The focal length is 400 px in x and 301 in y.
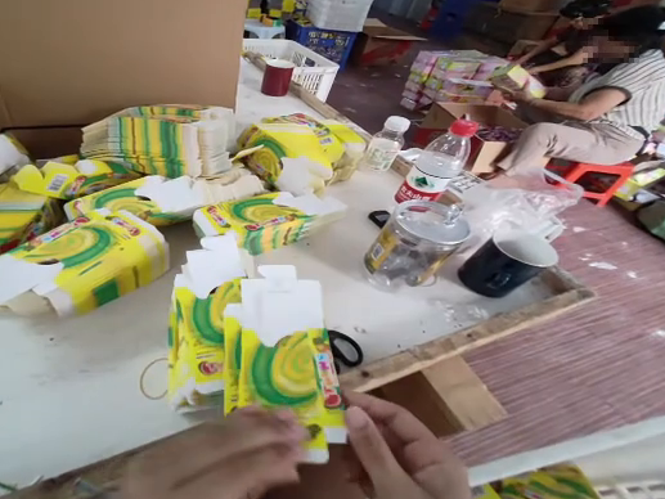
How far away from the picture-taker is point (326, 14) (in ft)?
7.919

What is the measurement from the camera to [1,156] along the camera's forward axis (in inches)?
16.81

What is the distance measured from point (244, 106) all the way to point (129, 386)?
0.849 m

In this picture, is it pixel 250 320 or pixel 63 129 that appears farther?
pixel 63 129

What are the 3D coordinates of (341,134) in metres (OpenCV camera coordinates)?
(0.017, -0.280, 0.709)

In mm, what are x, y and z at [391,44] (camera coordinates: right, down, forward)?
(526, -2328, 3180)

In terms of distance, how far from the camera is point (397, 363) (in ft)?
1.530

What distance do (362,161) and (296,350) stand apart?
1.722 ft

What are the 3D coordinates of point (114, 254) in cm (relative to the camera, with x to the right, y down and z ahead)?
(-22.5, 0.8, 39.1)

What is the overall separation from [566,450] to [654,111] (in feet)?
6.036

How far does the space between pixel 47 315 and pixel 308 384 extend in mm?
298

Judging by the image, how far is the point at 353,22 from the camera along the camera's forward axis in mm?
2455

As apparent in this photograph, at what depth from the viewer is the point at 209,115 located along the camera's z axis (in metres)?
0.498

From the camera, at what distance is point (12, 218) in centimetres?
40.3

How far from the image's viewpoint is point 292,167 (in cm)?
55.1

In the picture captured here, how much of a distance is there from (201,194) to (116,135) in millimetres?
152

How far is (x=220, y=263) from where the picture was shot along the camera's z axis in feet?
1.366

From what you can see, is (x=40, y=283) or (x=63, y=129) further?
(x=63, y=129)

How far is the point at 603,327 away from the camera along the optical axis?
1.556 m

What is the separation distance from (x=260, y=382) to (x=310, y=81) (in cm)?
139.5
